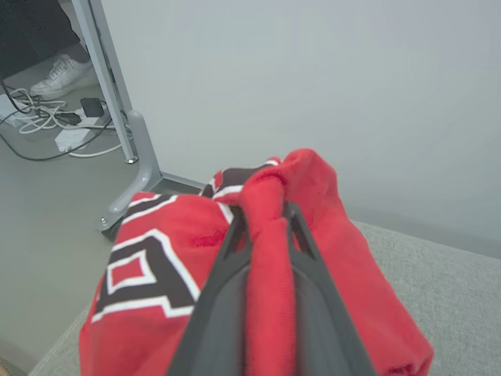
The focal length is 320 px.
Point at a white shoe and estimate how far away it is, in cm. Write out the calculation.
Pixel: (70, 78)
Opposite edges: (55, 61), (66, 93)
Size in the image = √((66 - 55)² + (93 - 61)²) = 34 px
Real size ≈ 13.6 cm
Depth = focal length × real size / size in the image = 320 × 13.6 / 34 = 128.0 cm
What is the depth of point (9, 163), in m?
0.937
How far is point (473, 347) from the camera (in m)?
0.207
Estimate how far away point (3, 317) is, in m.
0.600
